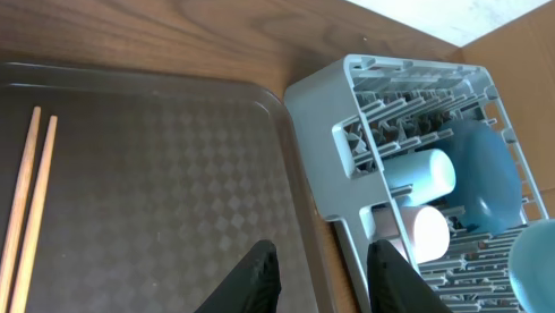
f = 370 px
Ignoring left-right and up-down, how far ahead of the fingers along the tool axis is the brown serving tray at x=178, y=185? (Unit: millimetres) About 200 mm.
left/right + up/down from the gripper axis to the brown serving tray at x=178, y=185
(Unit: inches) 5 in left / 5 in down.
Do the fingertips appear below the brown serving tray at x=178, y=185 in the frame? Yes.
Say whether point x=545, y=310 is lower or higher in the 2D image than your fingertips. Lower.
